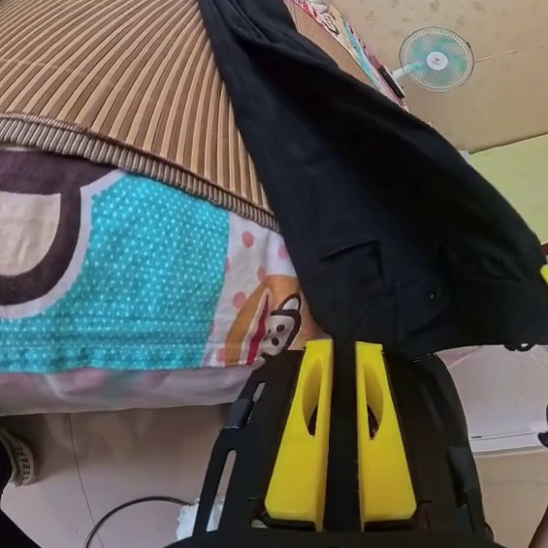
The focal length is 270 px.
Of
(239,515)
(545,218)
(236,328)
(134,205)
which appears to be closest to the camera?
(239,515)

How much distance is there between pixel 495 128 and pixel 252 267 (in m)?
2.468

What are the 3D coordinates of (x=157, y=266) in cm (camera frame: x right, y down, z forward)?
(-5.1, -0.5, 12.0)

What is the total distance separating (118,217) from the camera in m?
0.107

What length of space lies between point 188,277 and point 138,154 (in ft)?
0.202

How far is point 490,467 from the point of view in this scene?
0.827m

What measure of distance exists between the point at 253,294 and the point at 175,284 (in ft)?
0.159

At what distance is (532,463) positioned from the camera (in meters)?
0.664

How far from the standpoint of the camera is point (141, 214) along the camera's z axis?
0.114m

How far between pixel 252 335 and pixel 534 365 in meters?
2.423

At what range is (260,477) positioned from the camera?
0.195 feet

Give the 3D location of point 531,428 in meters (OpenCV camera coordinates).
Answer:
(1.996, 1.113, 1.242)

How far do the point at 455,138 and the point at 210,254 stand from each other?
2401mm

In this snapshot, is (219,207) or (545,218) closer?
(219,207)

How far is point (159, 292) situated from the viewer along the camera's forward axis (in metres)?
0.122

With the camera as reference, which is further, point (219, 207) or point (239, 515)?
point (219, 207)

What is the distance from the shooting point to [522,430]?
1292 mm

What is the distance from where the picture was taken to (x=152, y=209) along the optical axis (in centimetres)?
11.8

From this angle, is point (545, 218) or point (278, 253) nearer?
point (278, 253)

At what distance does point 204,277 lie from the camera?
136mm

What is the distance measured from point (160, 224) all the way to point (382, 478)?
0.413 ft

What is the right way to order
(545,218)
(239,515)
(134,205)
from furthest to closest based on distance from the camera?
(545,218)
(134,205)
(239,515)

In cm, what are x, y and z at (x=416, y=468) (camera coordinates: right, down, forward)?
(3.6, 5.0, 5.2)
